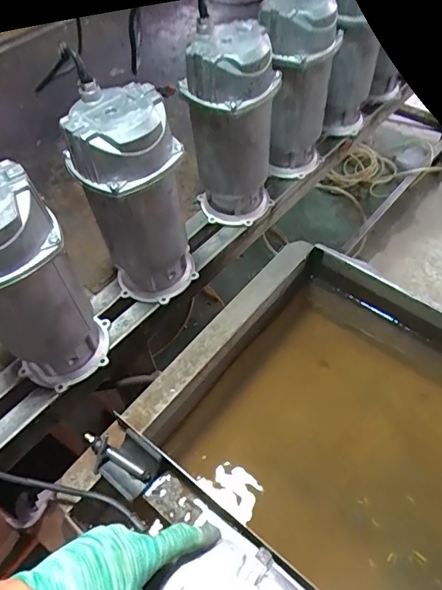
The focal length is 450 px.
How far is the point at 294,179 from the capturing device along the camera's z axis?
875mm

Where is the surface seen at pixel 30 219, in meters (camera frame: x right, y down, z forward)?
(-0.189, -0.075, 0.448)

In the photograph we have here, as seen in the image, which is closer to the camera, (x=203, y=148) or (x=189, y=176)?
(x=203, y=148)

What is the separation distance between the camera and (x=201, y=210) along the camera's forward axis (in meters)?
0.840

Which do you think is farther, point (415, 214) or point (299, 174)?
point (415, 214)

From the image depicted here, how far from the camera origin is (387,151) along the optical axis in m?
2.269

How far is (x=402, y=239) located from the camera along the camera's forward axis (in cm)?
188.4

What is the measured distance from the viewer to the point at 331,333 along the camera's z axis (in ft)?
2.732

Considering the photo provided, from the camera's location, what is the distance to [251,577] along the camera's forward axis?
38.6 cm

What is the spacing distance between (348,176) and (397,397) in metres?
1.506

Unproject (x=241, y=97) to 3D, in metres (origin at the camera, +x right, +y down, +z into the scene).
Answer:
(0.029, -0.275, 0.628)

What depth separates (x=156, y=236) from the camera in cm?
61.8

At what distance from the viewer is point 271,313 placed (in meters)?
0.777

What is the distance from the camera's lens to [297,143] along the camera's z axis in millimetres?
808

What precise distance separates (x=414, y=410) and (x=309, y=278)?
0.956 feet

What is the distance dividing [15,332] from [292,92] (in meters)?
0.566

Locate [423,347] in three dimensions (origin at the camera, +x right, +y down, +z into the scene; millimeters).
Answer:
(360, 94, 798)

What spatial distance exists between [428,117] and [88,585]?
2397mm

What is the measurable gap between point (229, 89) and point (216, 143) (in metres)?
0.092

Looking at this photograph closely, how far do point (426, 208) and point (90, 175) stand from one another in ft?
5.970

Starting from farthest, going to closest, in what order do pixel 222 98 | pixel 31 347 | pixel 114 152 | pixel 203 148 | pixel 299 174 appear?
pixel 299 174
pixel 203 148
pixel 222 98
pixel 31 347
pixel 114 152

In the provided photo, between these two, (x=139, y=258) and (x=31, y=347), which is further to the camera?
(x=139, y=258)

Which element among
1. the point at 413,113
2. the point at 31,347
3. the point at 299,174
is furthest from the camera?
the point at 413,113
